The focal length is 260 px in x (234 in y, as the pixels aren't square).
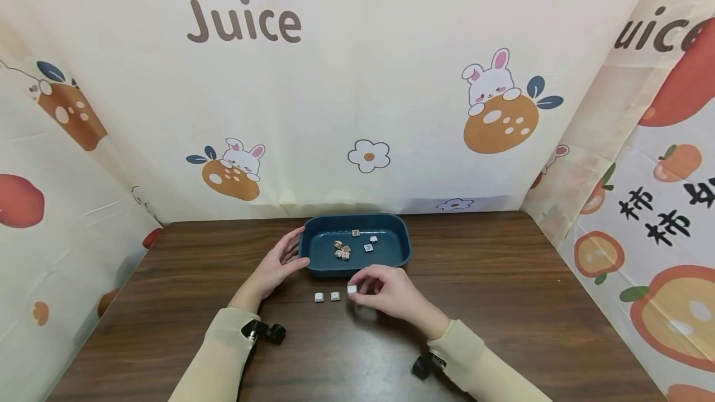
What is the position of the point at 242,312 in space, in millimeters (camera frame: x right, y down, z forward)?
(-203, 216, 456)

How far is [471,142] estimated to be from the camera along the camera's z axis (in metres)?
0.521

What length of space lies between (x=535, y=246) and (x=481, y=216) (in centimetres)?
14.7

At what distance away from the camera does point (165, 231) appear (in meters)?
0.679

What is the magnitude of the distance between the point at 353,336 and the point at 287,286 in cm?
17.9

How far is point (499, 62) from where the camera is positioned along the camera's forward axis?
0.419 metres

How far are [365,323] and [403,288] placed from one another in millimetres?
141

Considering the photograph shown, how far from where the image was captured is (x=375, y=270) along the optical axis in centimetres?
45.9

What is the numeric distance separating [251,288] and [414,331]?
12.57 inches

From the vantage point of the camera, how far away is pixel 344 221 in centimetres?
65.4

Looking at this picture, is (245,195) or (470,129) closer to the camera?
(470,129)

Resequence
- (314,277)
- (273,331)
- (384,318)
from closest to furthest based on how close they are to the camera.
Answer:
(273,331)
(384,318)
(314,277)

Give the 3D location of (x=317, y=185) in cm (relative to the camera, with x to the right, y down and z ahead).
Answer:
(-9.3, -4.2, 60.0)

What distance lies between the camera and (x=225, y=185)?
23.78 inches

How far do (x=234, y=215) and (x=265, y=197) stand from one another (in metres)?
0.123

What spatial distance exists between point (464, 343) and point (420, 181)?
13.81 inches

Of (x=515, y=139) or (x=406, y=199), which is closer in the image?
(x=515, y=139)

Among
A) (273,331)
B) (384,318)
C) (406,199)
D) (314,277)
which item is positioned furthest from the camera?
(406,199)

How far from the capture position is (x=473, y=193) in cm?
62.8

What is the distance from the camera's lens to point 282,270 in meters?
0.504

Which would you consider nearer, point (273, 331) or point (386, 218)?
point (273, 331)

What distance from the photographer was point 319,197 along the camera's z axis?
635 millimetres

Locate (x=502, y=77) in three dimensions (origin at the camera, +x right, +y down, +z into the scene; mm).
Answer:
(243, -231, 435)
